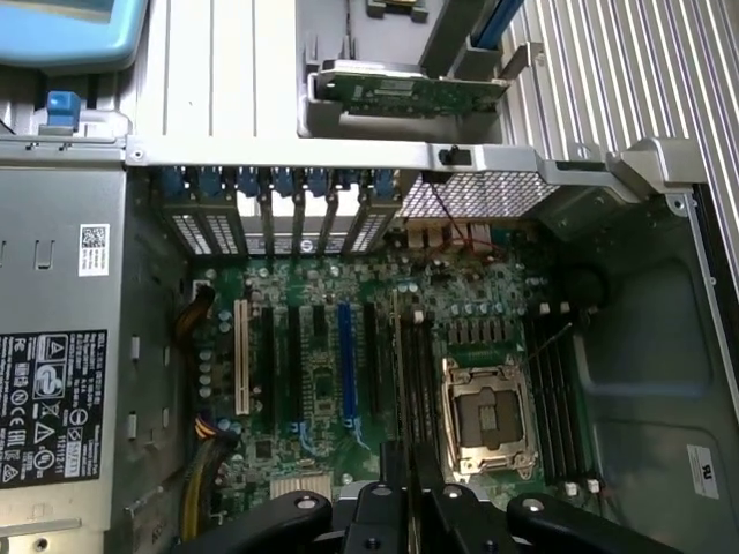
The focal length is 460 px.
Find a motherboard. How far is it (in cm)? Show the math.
Location: (331, 358)
Endpoints: (198, 399), (549, 364)
Size in the image = sqrt((549 - 198)^2 + (399 - 364)^2) = 353 px
Actual size ≈ 29.3 cm
Distance from the camera = focal length * actual size / size in the image = 460 * 29.3 / 353 = 38.2 cm
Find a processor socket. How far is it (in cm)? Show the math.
Location: (489, 421)
Endpoints: (490, 367), (490, 470)
Size in the image = 470 - 367 = 103 px
Actual size ≈ 8.2 cm
Distance from the camera = focal length * actual size / size in the image = 460 * 8.2 / 103 = 36.6 cm
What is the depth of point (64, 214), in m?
0.21
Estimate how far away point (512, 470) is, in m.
0.37
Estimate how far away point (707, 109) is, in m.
0.52
